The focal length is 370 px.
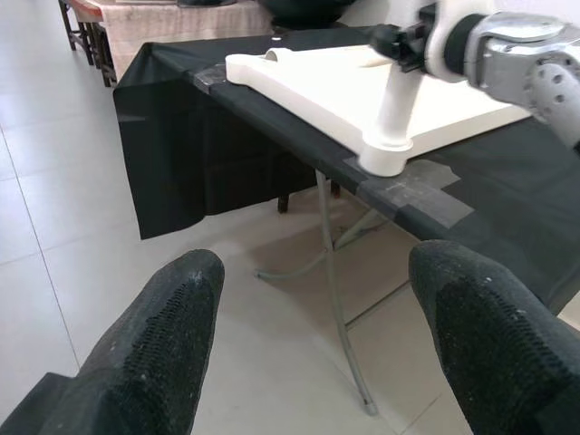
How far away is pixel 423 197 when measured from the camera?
0.40 m

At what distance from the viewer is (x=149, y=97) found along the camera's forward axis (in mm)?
815

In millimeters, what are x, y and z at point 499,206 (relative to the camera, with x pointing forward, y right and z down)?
(399, 223, -9)

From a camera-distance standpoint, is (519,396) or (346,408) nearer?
(519,396)

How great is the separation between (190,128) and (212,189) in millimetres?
201

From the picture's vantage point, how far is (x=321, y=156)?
0.45 metres

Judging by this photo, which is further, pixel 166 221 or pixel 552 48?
pixel 166 221

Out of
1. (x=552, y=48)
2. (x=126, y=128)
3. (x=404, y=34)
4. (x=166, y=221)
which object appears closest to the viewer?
(x=552, y=48)

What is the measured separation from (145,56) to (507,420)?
2.841 feet

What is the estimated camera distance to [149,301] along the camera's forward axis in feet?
0.24

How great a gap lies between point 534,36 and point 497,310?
10.38 inches

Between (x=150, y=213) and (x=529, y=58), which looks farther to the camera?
(x=150, y=213)

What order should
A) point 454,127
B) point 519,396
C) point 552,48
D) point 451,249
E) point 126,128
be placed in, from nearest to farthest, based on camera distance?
point 519,396, point 451,249, point 552,48, point 454,127, point 126,128

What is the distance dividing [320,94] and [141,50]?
46.0 centimetres

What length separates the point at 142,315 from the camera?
0.225 ft

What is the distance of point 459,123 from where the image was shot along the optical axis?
49.6 centimetres

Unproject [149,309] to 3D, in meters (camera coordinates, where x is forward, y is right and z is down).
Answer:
(0.070, -0.027, 0.018)

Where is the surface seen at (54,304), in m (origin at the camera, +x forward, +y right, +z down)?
(1.036, -0.673, 0.254)

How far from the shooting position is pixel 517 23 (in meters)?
0.26

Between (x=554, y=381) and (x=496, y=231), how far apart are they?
0.35m

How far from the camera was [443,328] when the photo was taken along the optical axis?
8.3cm

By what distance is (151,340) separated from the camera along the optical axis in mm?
64

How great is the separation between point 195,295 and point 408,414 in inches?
36.45
